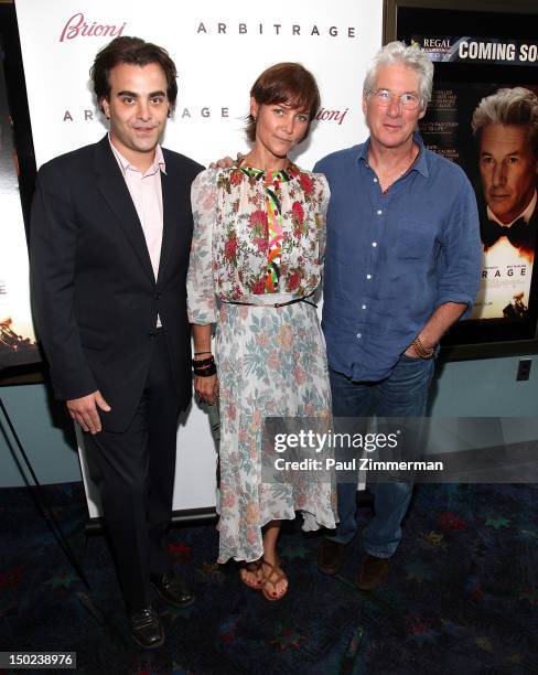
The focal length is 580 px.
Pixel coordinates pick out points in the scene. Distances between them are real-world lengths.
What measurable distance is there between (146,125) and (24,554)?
1.99 m

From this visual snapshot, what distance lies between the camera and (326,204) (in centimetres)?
207

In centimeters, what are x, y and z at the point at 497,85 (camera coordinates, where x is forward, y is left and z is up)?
(260, -102, 112)

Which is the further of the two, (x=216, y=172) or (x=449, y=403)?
(x=449, y=403)

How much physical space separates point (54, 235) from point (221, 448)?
3.03 ft

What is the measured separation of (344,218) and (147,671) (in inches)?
68.1

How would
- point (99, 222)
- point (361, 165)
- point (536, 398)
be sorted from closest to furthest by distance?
1. point (99, 222)
2. point (361, 165)
3. point (536, 398)

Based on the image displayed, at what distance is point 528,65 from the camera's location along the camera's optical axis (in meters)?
2.60

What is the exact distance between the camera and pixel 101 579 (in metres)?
2.48

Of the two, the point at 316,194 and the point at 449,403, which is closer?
the point at 316,194

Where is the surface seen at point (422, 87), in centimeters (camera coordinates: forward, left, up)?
(190, -50, 81)

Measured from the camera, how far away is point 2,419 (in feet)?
9.34

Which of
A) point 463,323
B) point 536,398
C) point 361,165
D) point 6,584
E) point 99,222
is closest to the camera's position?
point 99,222

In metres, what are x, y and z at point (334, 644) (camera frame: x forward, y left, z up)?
(2.13, -0.24, -1.12)

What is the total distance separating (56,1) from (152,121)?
2.49 feet

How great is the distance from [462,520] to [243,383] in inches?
59.2

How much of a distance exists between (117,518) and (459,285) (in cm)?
145

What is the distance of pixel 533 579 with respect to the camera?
244 cm

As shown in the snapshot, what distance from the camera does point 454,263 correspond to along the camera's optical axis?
2.06 metres

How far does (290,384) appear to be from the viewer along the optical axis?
2057mm

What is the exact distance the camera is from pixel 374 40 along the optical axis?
2.36 metres

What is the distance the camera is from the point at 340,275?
6.98ft

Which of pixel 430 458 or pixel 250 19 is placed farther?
pixel 430 458
